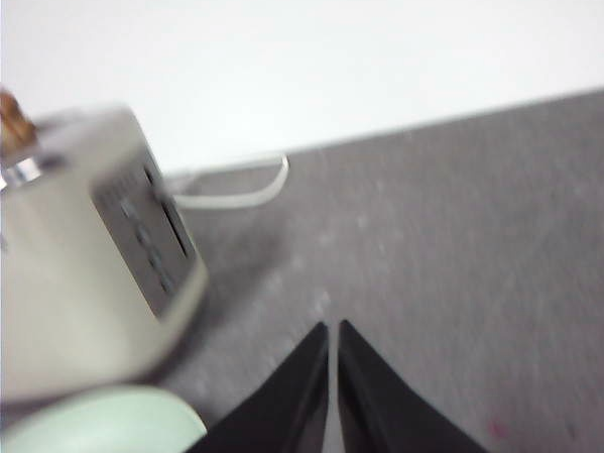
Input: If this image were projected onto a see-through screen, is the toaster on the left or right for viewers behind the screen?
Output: right
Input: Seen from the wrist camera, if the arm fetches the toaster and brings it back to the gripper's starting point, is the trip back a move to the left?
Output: no
